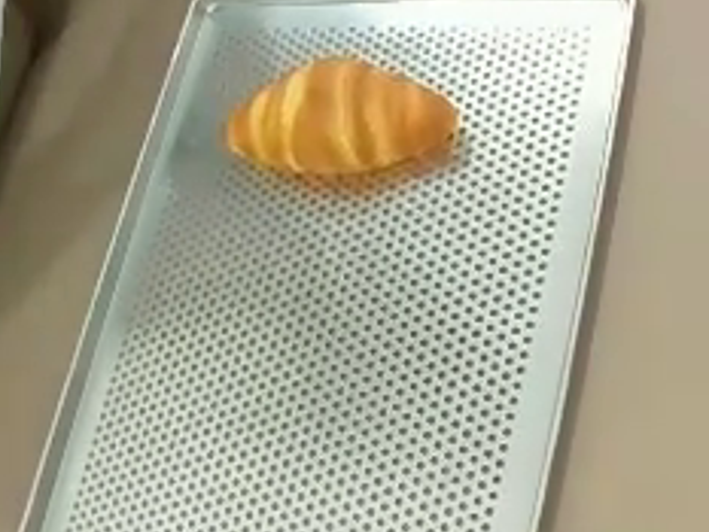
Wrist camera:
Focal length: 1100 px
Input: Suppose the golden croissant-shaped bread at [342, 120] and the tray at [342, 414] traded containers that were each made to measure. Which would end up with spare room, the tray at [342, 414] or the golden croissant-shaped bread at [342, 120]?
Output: the golden croissant-shaped bread
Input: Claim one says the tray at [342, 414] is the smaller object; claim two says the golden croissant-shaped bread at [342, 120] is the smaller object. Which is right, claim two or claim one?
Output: claim two
